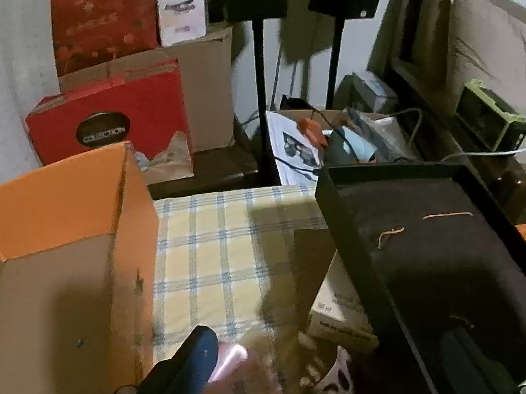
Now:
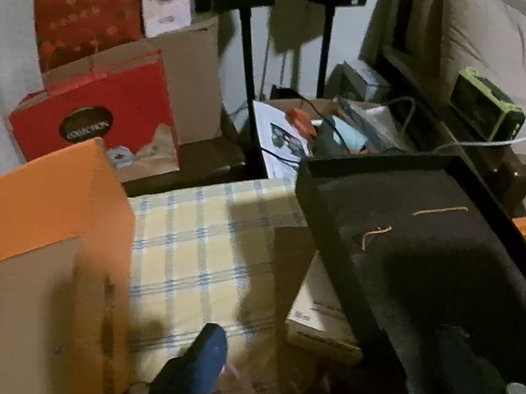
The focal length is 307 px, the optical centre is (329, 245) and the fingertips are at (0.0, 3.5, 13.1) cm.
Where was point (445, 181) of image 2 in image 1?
[452, 189]
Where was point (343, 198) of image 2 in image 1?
[360, 204]
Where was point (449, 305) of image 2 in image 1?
[457, 301]
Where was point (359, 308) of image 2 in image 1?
[377, 299]
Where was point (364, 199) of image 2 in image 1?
[379, 204]
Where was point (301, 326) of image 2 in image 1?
[323, 317]
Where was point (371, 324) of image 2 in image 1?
[388, 314]
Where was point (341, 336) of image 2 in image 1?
[360, 326]
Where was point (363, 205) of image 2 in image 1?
[377, 210]
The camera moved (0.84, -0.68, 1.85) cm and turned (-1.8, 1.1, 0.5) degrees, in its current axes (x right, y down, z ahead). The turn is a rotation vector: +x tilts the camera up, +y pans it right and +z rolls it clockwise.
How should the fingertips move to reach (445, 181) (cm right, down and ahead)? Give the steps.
Match in image 1: (452, 189)
Lens distortion: small
Without the rotation = (452, 189) rotated by (1.8, -1.1, -0.5) degrees = (445, 178)
Parallax in y = 178 - 181 = -3 px, too small to triangulate
Depth: about 23.3 cm
Right of the camera: about 9.5 cm
Down from the camera: about -5.2 cm
Offset = (right, down, depth) - fingertips = (9.5, -5.2, 23.3) - (0.0, 3.5, 13.1) = (9.5, -8.7, 10.2) cm
Between the fingers? no
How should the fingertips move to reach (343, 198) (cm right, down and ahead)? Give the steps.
Match in image 1: (360, 204)
Lens distortion: small
Without the rotation = (360, 204) rotated by (1.8, -1.1, -0.5) degrees = (354, 194)
Parallax in x = 354 - 343 = 11 px
Pixels from centre = 354 - 329 = 25 px
Depth = (focal length * move right - pixels from centre * move ahead) / parallax = (307 * 0.84 - 25 * 1.85) / 11 = (257.88 - 46.25) / 11 = 211.63 / 11 = 19.2 cm
Right of the camera = (x - centre x) * depth / focal length = (343 - 329) * 19.2 / 307 = 0.9 cm
Down from the camera = (y - centre y) * depth / focal length = (198 - 245) * 19.2 / 307 = -2.9 cm
Offset = (right, down, depth) - fingertips = (0.9, -2.9, 19.2) - (0.0, 3.5, 13.1) = (0.9, -6.4, 6.1) cm
Between the fingers? no
